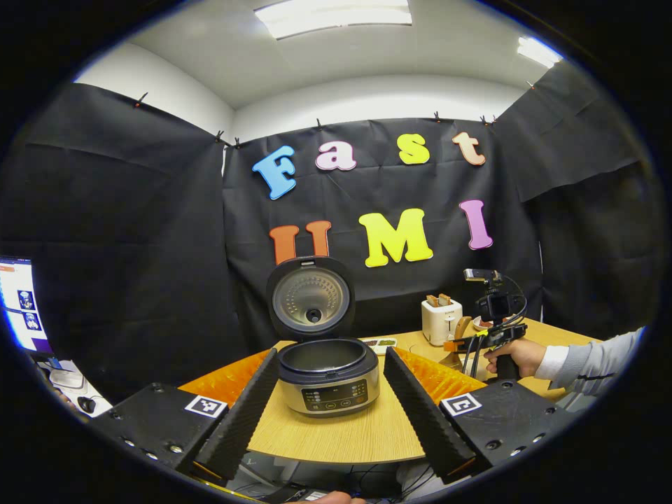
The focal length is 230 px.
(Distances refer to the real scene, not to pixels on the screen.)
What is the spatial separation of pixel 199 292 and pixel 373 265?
33.23 inches

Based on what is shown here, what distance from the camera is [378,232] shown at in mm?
1089

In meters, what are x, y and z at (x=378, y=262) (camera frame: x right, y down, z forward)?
(0.206, 0.056, 1.071)

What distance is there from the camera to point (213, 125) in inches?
56.39

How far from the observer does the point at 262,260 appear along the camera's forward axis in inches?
42.74

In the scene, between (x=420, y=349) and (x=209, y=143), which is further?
(x=209, y=143)

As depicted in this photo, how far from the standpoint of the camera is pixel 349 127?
1.124 metres

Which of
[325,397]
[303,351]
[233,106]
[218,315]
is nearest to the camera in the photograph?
[325,397]

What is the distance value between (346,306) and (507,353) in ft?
1.328

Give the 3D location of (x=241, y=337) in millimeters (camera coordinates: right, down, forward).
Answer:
(-501, 509, 1028)

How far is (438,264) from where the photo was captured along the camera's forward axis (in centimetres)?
102.3

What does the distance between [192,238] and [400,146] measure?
1214 mm

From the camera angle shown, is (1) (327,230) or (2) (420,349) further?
(1) (327,230)

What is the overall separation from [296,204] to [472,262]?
0.976m

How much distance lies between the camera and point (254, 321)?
3.516ft

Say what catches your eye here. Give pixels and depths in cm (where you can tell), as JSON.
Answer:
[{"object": "screen", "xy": [20, 302]}, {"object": "rice cooker", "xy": [326, 374], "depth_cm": 36.1}]

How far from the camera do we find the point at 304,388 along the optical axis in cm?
33.6

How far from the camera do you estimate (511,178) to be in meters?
0.964
